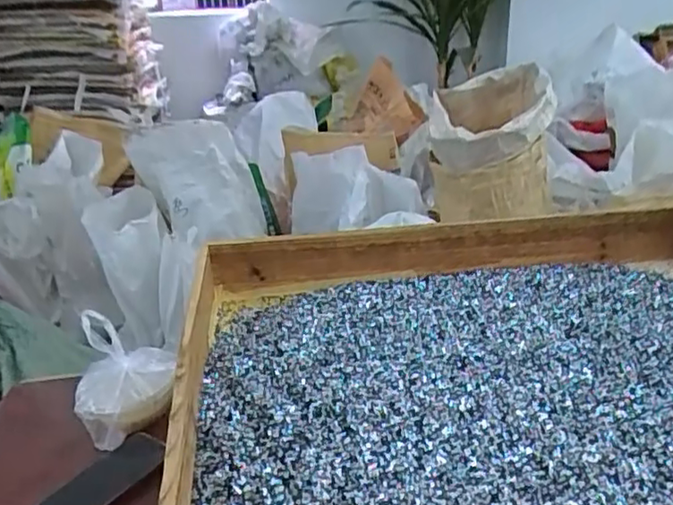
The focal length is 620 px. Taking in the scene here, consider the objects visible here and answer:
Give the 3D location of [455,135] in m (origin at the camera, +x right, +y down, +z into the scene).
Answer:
(0.306, -0.302, 1.601)

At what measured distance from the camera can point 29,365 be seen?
1244 millimetres

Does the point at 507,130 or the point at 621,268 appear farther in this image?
the point at 507,130

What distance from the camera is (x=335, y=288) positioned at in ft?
2.819

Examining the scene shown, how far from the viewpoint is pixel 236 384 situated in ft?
2.098

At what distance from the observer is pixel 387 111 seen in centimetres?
268.2

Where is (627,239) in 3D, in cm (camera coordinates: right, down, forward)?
(42.8, -1.9, 91.1)

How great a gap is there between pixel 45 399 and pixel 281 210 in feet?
5.542

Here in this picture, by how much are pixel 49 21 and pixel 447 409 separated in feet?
7.340

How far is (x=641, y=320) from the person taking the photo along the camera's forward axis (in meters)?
0.734

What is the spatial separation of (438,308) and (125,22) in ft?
6.991

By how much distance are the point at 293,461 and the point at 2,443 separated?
0.611 metres

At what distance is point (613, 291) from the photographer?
31.75 inches

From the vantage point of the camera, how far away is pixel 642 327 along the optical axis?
2.366 ft

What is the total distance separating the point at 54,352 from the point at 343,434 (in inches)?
35.28

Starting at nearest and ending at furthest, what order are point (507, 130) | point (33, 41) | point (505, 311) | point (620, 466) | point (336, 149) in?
point (620, 466), point (505, 311), point (507, 130), point (336, 149), point (33, 41)

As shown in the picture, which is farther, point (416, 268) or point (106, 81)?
point (106, 81)

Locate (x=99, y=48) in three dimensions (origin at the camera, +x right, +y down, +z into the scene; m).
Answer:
(-0.919, -0.791, 2.408)

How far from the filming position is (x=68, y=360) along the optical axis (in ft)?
4.098

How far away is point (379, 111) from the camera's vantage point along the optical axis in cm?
270.1

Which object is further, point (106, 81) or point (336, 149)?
point (106, 81)

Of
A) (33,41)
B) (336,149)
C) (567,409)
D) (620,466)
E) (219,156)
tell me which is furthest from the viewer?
(33,41)

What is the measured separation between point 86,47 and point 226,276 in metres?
1.964
